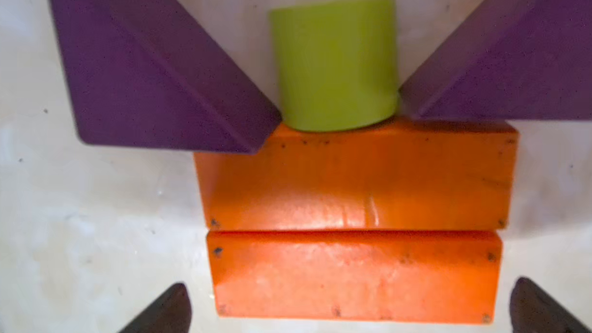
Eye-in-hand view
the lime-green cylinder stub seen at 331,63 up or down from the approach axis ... Up.
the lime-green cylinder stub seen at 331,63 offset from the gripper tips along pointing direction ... 1.7 centimetres.
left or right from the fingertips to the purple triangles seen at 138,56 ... Left.
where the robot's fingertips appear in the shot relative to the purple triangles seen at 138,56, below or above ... Below.
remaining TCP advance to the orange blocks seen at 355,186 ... 1.2 centimetres.
